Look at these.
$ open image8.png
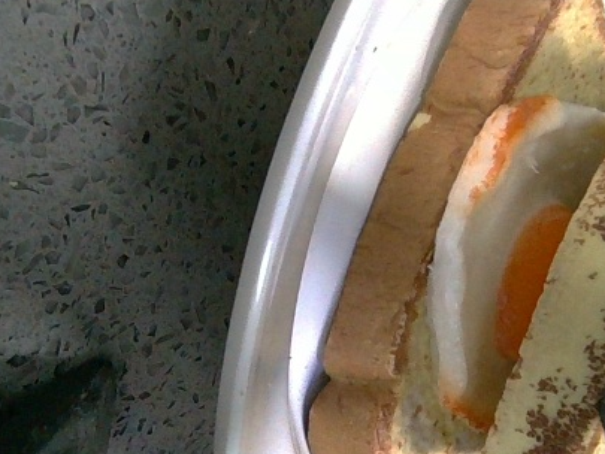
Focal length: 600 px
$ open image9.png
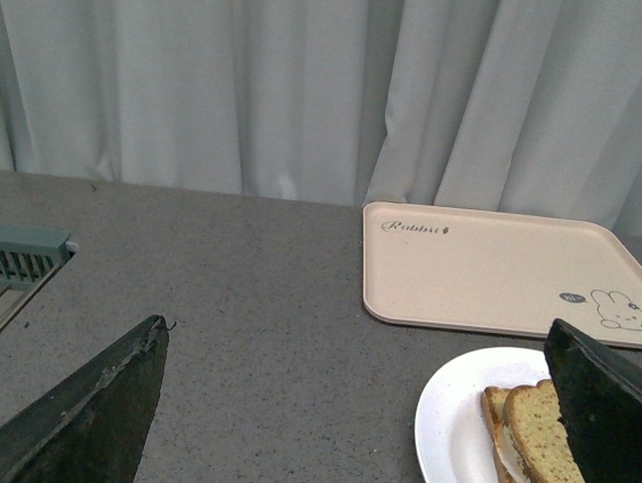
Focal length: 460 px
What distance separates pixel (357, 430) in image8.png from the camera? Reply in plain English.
131 millimetres, roughly.
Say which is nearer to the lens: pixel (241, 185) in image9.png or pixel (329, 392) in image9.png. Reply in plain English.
Pixel (329, 392) in image9.png is closest.
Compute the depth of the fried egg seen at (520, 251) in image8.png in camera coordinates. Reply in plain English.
Estimated at 124 millimetres.
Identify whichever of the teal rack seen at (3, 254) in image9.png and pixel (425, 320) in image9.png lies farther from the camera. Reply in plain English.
The teal rack seen at (3, 254) in image9.png is the farther one.
